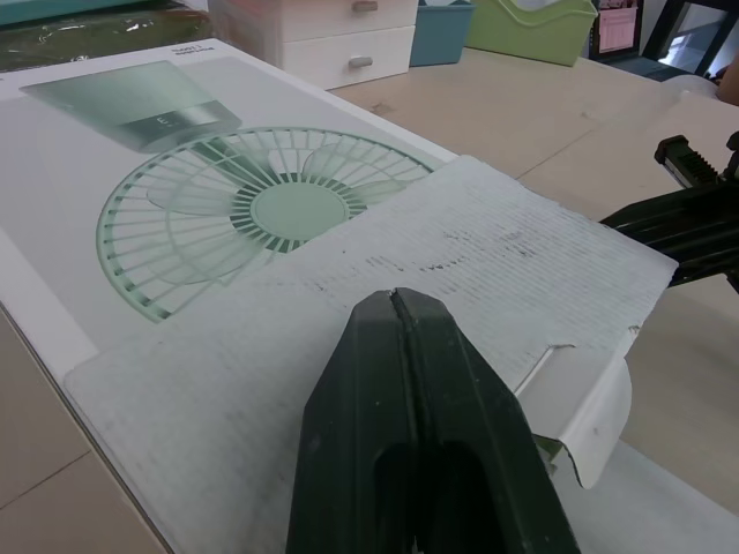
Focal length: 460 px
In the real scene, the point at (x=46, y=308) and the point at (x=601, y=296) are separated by 5.6 inches, point to point.
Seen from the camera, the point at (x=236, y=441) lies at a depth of 3.2 inches.
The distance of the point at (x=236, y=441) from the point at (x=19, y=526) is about 5.2 inches.
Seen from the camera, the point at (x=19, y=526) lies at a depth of 6.0 inches.
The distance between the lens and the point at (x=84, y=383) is 3.5 inches.
